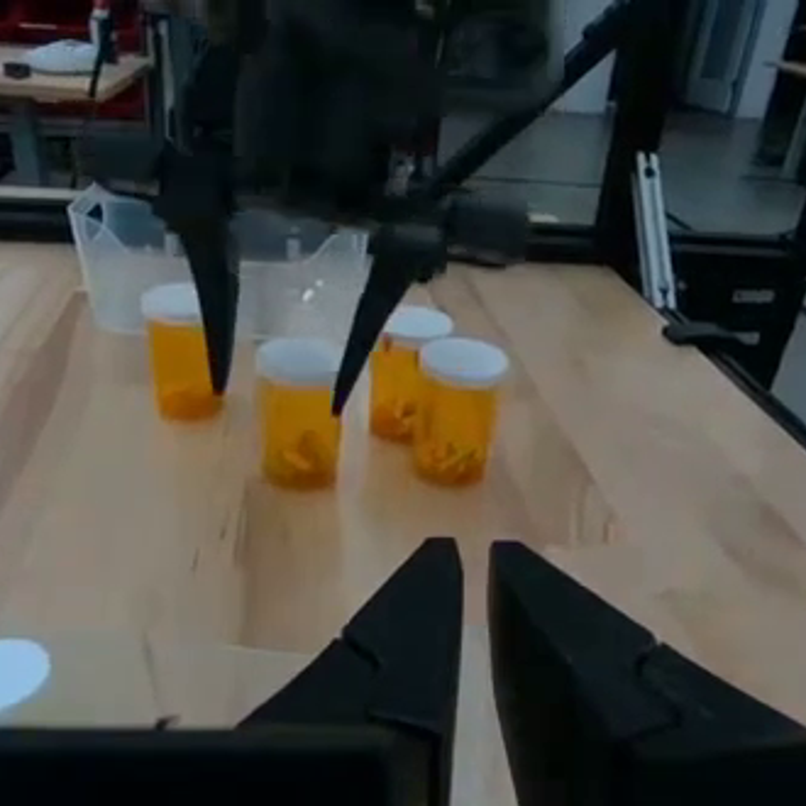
Operator: the depth at the small medicine bottle @ (299, 409)? Round it.
Robot: 38 cm
Operator: Estimate the physical length of the small medicine bottle @ (299, 409) from the picture. Round it.
Robot: 8 cm
Operator: how wide would u say the small medicine bottle @ (299, 409) is
Round it.
Robot: 3 cm
